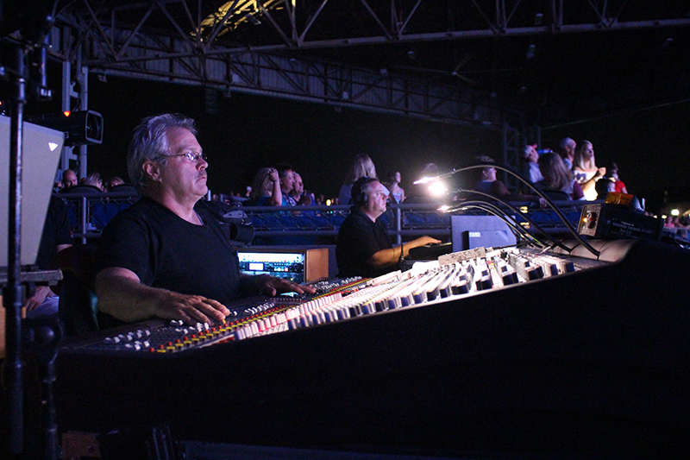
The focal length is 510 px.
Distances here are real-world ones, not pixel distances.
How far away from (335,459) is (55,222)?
125 inches

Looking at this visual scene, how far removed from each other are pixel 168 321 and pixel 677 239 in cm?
147

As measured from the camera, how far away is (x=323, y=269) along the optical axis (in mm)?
4828

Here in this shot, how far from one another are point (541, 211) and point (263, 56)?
23.8ft

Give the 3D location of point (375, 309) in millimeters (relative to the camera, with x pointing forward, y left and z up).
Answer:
(782, -47, -123)

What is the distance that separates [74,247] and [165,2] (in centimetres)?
762

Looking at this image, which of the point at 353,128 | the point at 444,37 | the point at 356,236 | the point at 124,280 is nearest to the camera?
the point at 124,280

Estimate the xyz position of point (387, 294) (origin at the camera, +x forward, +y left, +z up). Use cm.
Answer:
(111, -9, -14)

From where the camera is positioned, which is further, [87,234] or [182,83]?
[182,83]

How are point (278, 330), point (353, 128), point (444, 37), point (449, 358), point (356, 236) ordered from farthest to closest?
point (353, 128), point (444, 37), point (356, 236), point (278, 330), point (449, 358)

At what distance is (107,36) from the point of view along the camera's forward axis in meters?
8.13

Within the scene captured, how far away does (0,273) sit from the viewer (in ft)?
3.46

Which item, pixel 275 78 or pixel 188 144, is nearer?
pixel 188 144

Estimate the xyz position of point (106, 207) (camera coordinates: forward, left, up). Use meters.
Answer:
(5.61, 2.65, 0.25)

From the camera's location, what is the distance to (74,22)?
821 cm

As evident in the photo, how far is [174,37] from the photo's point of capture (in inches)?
382

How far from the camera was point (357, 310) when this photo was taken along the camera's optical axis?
810mm

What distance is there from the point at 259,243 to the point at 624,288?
5081mm

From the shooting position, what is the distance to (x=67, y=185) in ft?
22.8

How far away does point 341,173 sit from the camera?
12859 millimetres

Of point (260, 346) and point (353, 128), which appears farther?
point (353, 128)

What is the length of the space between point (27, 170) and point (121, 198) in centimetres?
492

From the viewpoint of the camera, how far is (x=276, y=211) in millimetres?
5523
